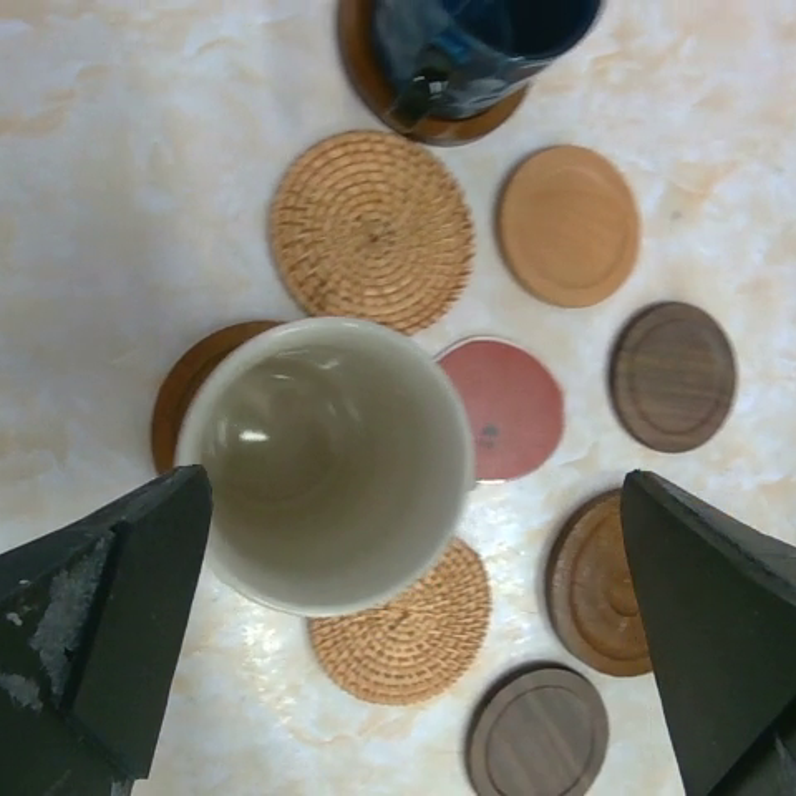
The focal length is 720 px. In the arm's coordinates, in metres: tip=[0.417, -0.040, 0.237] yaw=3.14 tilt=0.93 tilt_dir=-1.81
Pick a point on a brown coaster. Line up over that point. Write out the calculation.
Brown coaster: pixel (395, 650)
Spot straight below the gripper: (281, 448)
Offset right in the picture: about 0.061 m
Offset up in the picture: about -0.108 m
Picture right, in the arm's axes = (cos(yaw), sin(yaw)) = (cos(3.14), sin(3.14)) = (-1.000, 0.002)
Picture up, in the arm's axes = (-sin(yaw), cos(yaw)) = (-0.002, -1.000)
Move = offset right * picture right + offset up * picture up = 0.061 * (-1.000, 0.002) + (-0.108) * (-0.002, -1.000) = (-0.061, 0.108) m
New position = tip + move = (0.417, -0.040) + (-0.061, 0.108) = (0.356, 0.068) m
Length of the move = sqrt((-0.061)^2 + 0.108^2) = 0.124 m
Lined up before moving (within 0.02 m)? 0.124 >= 0.02, so no
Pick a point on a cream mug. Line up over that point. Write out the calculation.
Cream mug: pixel (327, 438)
Spot straight below the gripper: (281, 448)
Offset right in the picture: about 0.023 m
Offset up in the picture: about 0.005 m
Picture right, in the arm's axes = (cos(yaw), sin(yaw)) = (cos(3.14), sin(3.14)) = (-1.000, 0.002)
Picture up, in the arm's axes = (-sin(yaw), cos(yaw)) = (-0.002, -1.000)
Move = offset right * picture right + offset up * picture up = 0.023 * (-1.000, 0.002) + 0.005 * (-0.002, -1.000) = (-0.023, -0.005) m
New position = tip + move = (0.417, -0.040) + (-0.023, -0.005) = (0.394, -0.045) m
Length of the move = sqrt((-0.023)^2 + (-0.005)^2) = 0.024 m
Lined up before moving (within 0.02 m)? 0.024 >= 0.02, so no
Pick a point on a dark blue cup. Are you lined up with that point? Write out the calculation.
Dark blue cup: pixel (463, 48)
Spot straight below the gripper: (281, 448)
Offset right in the picture: about 0.063 m
Offset up in the picture: about 0.167 m
Picture right, in the arm's axes = (cos(yaw), sin(yaw)) = (cos(3.14), sin(3.14)) = (-1.000, 0.002)
Picture up, in the arm's axes = (-sin(yaw), cos(yaw)) = (-0.002, -1.000)
Move = offset right * picture right + offset up * picture up = 0.063 * (-1.000, 0.002) + 0.167 * (-0.002, -1.000) = (-0.063, -0.167) m
New position = tip + move = (0.417, -0.040) + (-0.063, -0.167) = (0.354, -0.207) m
Length of the move = sqrt((-0.063)^2 + (-0.167)^2) = 0.178 m
Lined up (within 0.02 m)? 0.178 >= 0.02, so no
